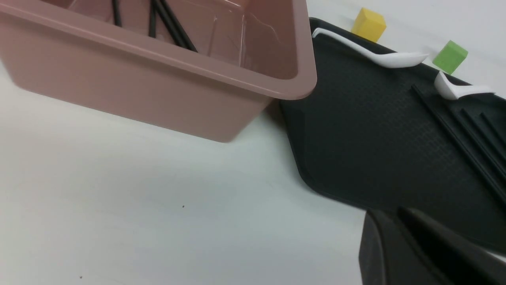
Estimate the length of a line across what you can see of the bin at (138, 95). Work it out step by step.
Real span: about 20.2 cm
Opposite edges: (6, 71), (315, 71)
Span in pixels = 315 - 6 = 309 px
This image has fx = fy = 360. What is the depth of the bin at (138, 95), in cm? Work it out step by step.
Depth = focal length * real span / span in pixels = 360 * 20.2 / 309 = 23.5 cm
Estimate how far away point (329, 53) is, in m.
0.466
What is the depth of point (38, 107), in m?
0.250
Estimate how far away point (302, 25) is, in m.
0.284
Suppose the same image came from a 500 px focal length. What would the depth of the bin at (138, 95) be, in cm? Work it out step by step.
Depth = focal length * real span / span in pixels = 500 * 20.2 / 309 = 32.7 cm
